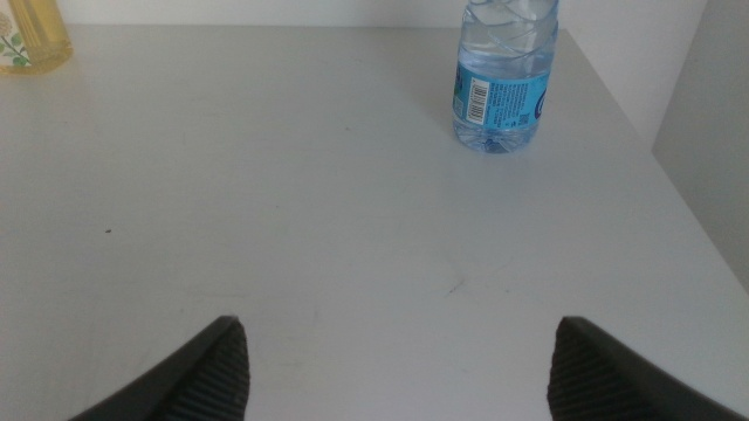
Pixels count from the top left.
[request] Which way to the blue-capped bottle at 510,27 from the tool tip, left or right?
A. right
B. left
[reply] A.
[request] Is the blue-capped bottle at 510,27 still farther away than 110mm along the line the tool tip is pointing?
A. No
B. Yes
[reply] B.
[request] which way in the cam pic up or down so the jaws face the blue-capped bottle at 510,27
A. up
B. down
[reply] A.
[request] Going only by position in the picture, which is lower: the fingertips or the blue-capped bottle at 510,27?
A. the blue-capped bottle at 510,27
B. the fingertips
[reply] B.
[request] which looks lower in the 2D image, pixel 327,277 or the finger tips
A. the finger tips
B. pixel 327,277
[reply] A.
